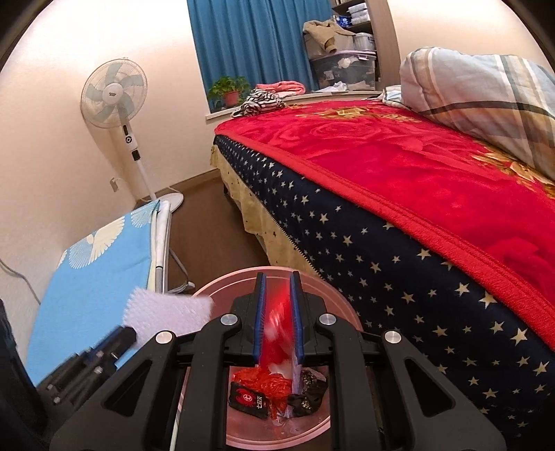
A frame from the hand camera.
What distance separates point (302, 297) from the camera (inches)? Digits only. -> 3.6
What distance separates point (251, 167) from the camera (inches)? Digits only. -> 16.6
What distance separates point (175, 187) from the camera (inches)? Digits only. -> 58.7
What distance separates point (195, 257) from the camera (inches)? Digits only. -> 36.4
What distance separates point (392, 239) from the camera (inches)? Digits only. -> 6.0
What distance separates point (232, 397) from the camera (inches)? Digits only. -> 11.3
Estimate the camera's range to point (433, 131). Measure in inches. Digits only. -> 13.5
